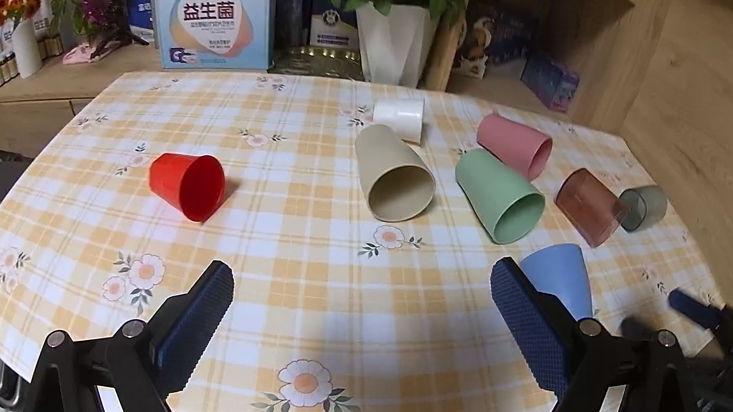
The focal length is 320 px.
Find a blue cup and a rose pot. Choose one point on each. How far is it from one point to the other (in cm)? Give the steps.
Blue cup: pixel (557, 270), depth ≈ 23.0 cm
Rose pot: pixel (395, 43), depth ≈ 55.1 cm
Gap in the image plane ≈ 33.5 cm
Depth gap = 55.1 − 23.0 = 32.1 cm
Straight-line distance = √(gap in the image plane² + depth gap²) = √(33.5² + 32.1²) = 46.4 cm
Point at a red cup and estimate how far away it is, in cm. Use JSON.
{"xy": [190, 181], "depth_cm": 27.6}
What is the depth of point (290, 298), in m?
0.24
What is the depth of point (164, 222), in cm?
27.8
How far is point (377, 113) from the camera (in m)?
0.42
